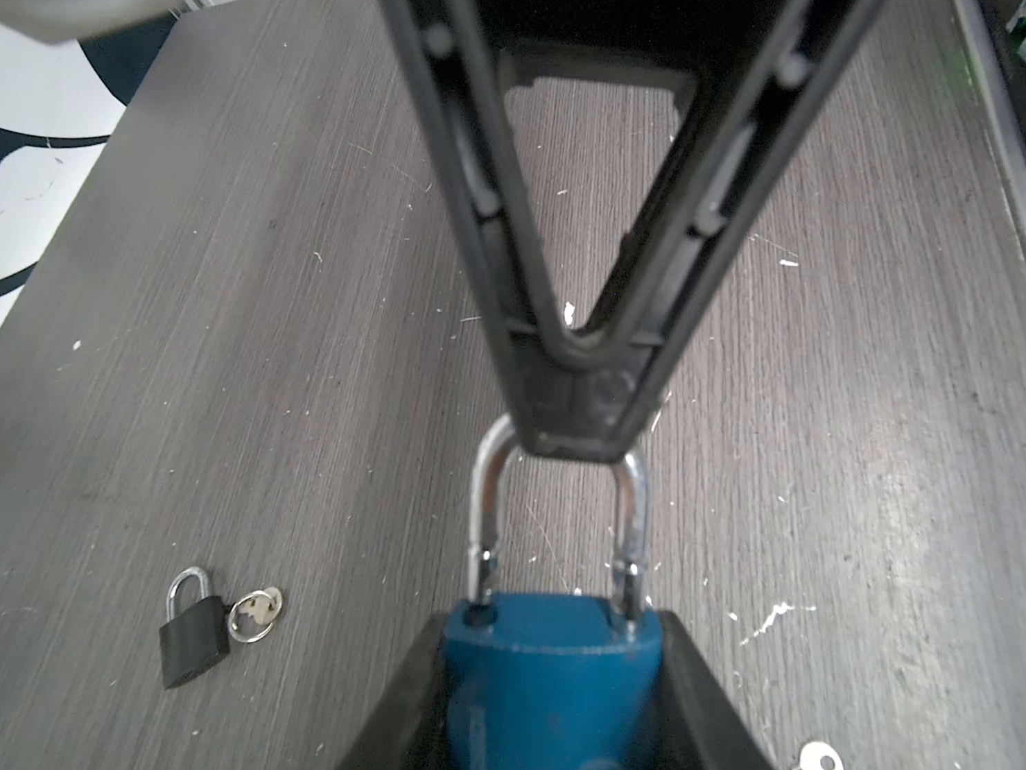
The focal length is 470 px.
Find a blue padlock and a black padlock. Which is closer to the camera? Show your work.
Blue padlock: at (552, 662), depth: about 7.7 cm
Black padlock: at (196, 645), depth: about 23.1 cm
Depths: 7.7 < 23.1
Closer to the camera: blue padlock
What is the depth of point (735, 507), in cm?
20.4
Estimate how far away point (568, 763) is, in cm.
7.8
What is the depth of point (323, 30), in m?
0.444
